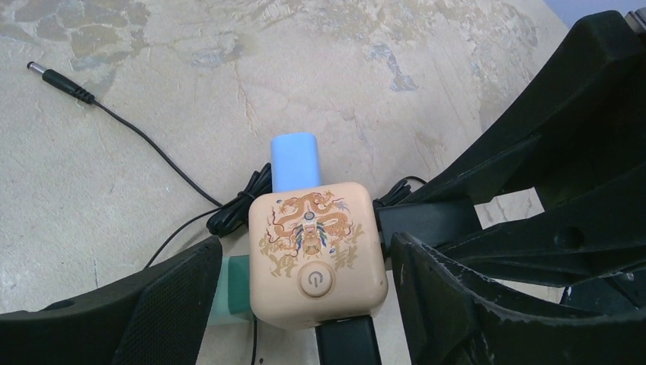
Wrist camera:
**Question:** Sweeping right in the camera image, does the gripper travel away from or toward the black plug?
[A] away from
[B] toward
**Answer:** A

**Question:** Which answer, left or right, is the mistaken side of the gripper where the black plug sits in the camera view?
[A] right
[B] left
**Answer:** A

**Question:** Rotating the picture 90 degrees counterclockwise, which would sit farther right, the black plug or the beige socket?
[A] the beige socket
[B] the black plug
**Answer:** A

